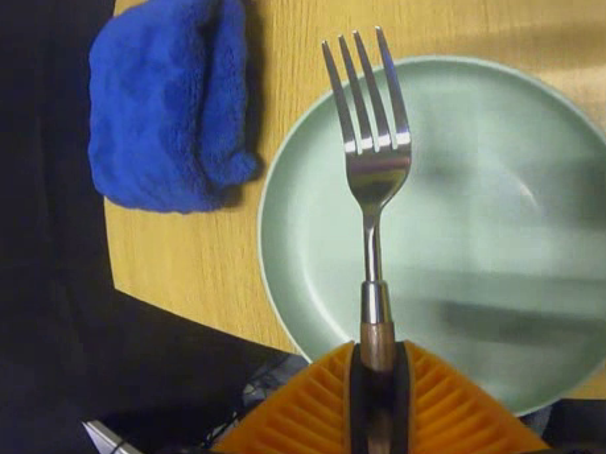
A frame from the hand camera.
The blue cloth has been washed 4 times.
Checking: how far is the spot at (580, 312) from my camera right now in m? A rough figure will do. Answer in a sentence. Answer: I'd say 0.16 metres.
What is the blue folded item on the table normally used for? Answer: It looks like a cloth towel, which is normally used for wiping or drying things.
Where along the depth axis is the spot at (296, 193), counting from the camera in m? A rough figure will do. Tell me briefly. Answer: Estimated at 0.25 metres.
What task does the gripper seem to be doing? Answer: Moving a fork over a plate
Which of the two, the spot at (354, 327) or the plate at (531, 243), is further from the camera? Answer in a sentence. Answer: My answer is the spot at (354, 327).
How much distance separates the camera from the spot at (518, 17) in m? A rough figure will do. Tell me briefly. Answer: Depth: 0.17 metres.
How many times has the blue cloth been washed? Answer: 4 times
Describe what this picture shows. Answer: A gripper with orange fingers holds a fork above a pale green dish on a wooden table, with a folded blue cloth nearby.
